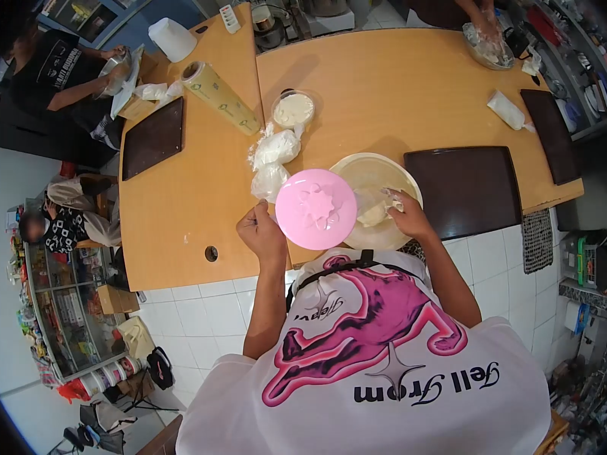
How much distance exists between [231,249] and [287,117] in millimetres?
401

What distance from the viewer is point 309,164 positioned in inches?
23.74

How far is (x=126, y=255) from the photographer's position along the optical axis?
2.451 feet

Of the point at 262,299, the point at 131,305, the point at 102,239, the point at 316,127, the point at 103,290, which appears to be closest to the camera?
the point at 262,299

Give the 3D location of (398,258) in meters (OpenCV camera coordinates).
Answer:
(0.192, 0.063, 0.444)

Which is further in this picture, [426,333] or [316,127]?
[316,127]

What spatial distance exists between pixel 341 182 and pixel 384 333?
219 mm

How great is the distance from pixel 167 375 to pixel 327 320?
2085mm

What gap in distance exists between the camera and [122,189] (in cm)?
76.0

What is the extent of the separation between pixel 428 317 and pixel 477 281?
1.324 metres

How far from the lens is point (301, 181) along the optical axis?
1.112 feet

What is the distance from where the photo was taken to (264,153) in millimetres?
579

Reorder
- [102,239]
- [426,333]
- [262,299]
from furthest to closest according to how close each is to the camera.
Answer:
[102,239] > [262,299] > [426,333]

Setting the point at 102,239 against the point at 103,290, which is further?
the point at 103,290

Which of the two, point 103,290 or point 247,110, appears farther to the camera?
point 103,290

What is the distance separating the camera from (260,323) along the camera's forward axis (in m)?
0.369

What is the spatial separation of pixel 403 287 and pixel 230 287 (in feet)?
4.337

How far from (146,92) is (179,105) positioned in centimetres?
17.9

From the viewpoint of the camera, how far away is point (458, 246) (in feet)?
3.855

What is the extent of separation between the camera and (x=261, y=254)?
352 millimetres

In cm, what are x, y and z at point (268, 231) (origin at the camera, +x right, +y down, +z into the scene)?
(-5.0, 0.6, 33.6)

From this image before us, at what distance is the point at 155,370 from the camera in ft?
4.812

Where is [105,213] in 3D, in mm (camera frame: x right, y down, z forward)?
(-1567, -111, 1345)
